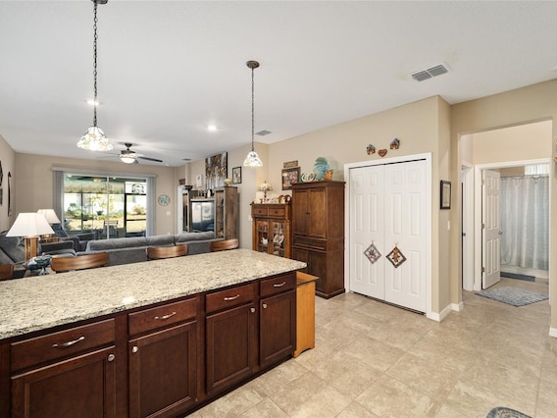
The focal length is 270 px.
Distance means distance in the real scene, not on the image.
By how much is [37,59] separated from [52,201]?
21.5ft

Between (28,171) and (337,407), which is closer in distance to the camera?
(337,407)

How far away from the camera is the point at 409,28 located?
208 centimetres

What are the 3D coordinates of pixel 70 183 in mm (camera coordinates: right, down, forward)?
(-6095, -737, 8015)

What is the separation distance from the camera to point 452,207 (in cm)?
369

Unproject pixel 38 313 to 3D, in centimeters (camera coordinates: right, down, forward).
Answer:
(-121, 53, 139)

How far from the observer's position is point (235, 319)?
2062mm

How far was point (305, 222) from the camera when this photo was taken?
14.8 ft

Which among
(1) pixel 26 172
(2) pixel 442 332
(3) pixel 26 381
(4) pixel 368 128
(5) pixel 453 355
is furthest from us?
(1) pixel 26 172

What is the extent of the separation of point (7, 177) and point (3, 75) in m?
4.36

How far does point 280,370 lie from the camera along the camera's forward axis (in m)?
2.38

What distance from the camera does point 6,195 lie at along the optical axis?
230 inches

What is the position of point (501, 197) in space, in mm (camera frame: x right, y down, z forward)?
(4783, -244, 5570)

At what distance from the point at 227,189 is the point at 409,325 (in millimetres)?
4579

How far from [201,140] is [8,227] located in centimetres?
464

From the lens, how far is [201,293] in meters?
1.88

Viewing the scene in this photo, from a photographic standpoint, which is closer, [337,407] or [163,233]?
[337,407]

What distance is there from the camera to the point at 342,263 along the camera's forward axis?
4469mm

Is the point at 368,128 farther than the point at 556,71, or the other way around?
the point at 368,128

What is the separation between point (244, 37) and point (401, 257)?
10.9 feet

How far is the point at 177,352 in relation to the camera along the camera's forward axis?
1780mm

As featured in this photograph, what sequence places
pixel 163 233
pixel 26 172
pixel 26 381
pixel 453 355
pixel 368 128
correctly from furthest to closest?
pixel 163 233, pixel 26 172, pixel 368 128, pixel 453 355, pixel 26 381

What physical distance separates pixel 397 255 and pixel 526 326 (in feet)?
5.33
